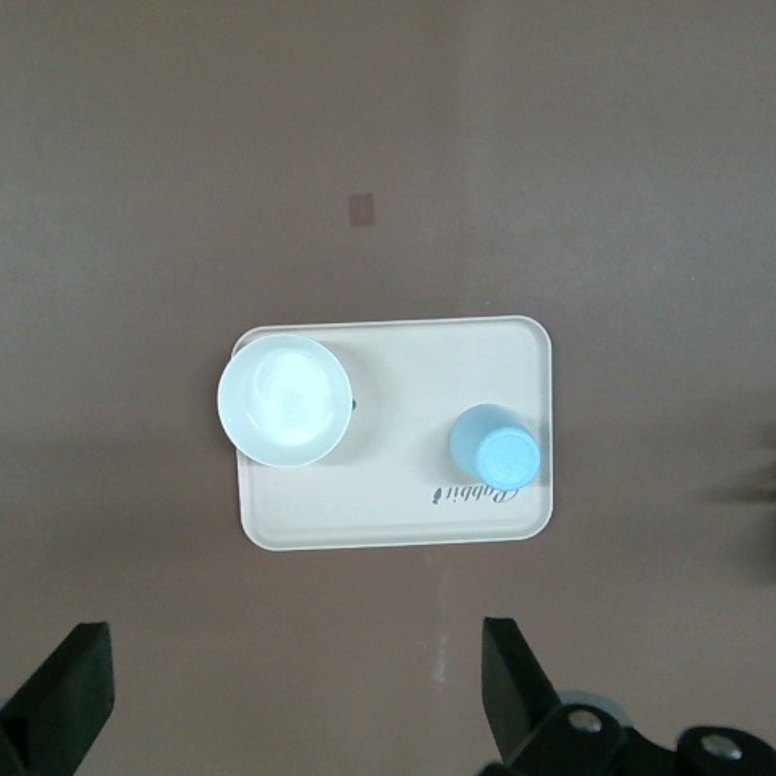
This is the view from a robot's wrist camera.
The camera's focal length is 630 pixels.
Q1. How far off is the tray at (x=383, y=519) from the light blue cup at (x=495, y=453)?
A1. ~14.9 centimetres

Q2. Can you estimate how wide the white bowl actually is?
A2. ~12.2 centimetres

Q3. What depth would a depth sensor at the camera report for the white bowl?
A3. ~59.1 centimetres

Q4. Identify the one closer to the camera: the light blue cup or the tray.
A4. the light blue cup

